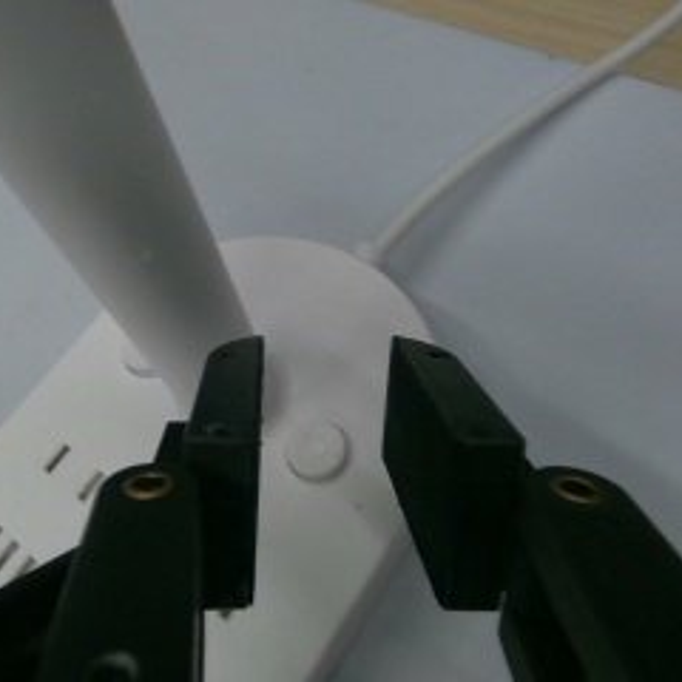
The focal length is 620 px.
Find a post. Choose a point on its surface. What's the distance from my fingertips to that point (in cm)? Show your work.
Where the fingertips would meet: at (312, 376), depth ≈ 11.2 cm
Post: at (89, 183), depth ≈ 7.7 cm
Forward = object depth - fingertip depth = 7.7 - 11.2 = -3.5 cm
Right of the fingertips ≈ -3.0 cm
Down from the fingertips ≈ -2.6 cm
Straight-line distance = √(forward² + right² + down²) = √((-3.5)² + (-3.0)² + (-2.6)²) = 5.3 cm
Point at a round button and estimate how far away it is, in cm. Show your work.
Position in the image: (316, 450)
Opposite edges: (302, 478), (332, 427)
Span in pixels = √((332 - 302)² + (478 - 427)²) = 59 px
True span ≈ 1.3 cm
Depth = focal length × true span / span in pixels = 620 × 1.3 / 59 = 13.7 cm
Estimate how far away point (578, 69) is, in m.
0.22
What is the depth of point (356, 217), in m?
0.21
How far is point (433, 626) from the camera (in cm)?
14.5
